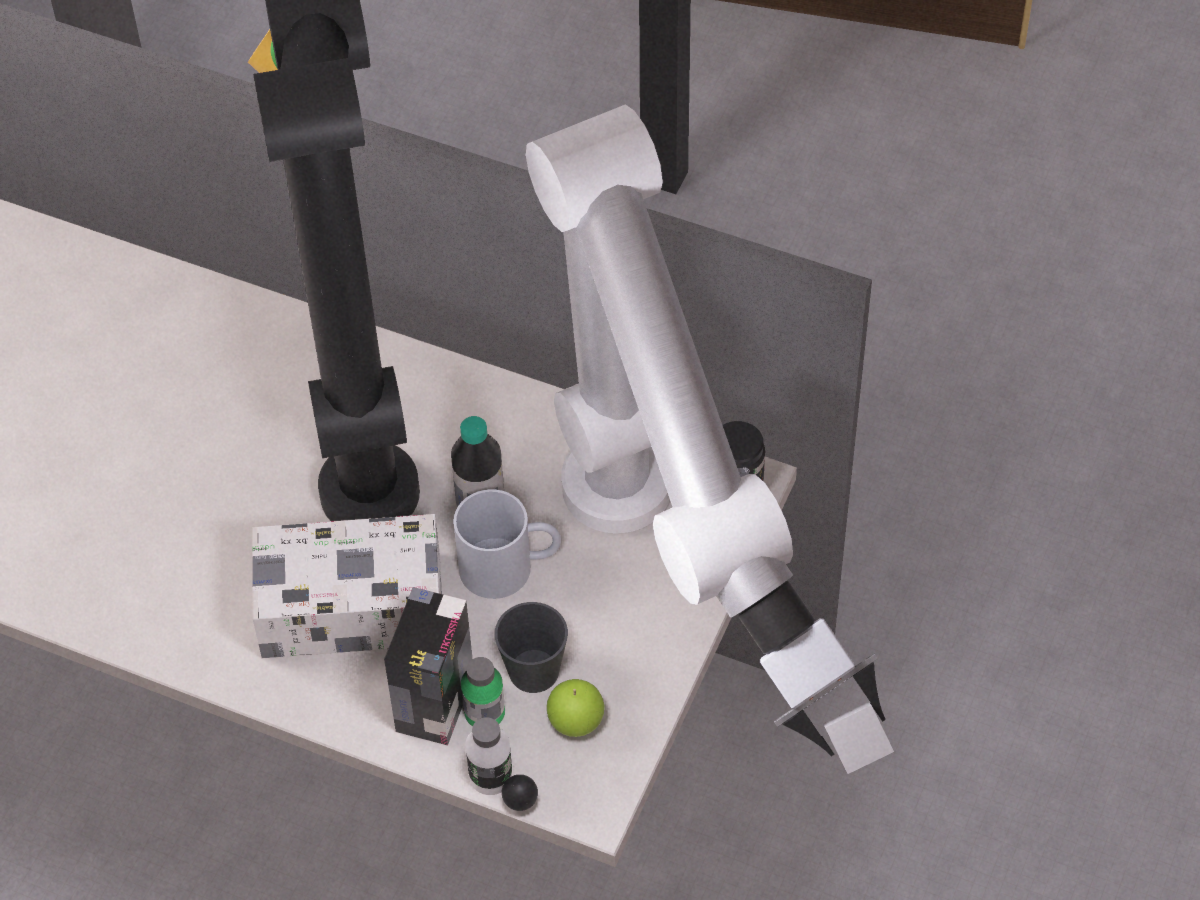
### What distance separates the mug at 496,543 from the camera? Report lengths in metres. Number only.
3.17

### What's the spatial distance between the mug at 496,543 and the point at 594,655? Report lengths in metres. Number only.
0.19

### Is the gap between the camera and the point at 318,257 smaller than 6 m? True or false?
true

